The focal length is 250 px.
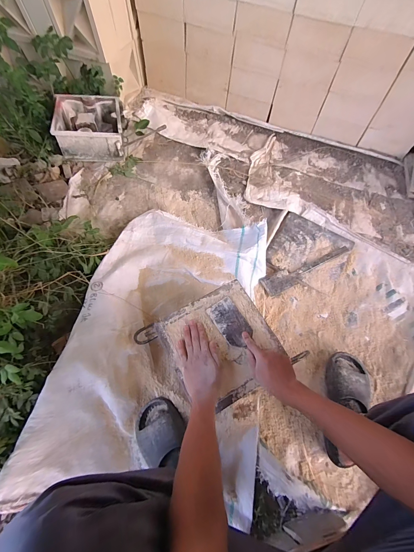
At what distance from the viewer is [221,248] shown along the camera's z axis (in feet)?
2.69

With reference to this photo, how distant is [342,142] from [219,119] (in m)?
0.55

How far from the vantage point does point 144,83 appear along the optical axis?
116.6cm

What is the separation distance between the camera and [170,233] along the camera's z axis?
0.84 metres

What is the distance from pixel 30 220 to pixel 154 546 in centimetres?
89.4

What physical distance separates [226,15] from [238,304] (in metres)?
1.01

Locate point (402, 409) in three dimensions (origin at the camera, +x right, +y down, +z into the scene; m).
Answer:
(0.348, 0.238, 0.451)

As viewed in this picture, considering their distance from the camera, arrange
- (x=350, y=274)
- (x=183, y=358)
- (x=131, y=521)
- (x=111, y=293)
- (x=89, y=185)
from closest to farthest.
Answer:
(x=131, y=521) → (x=183, y=358) → (x=111, y=293) → (x=350, y=274) → (x=89, y=185)

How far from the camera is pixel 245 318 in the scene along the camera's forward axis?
0.63 m

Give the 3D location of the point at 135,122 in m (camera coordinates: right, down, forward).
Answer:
(-0.305, -0.657, 1.082)

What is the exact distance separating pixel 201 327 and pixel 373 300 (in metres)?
0.56

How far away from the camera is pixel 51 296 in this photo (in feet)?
2.13

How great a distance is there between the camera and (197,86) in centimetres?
110.9

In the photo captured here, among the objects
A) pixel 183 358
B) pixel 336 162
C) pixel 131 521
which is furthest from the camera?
pixel 336 162

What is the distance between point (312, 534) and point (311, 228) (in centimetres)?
80.0

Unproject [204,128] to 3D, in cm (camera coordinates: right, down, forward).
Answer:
(-0.9, -65.2, 112.0)

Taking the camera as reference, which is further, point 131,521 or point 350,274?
point 350,274

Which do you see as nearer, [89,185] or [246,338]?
[246,338]

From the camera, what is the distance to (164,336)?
0.60 m

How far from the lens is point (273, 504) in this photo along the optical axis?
577 mm

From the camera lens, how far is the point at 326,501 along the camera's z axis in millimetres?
557

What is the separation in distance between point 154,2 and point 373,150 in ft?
3.35
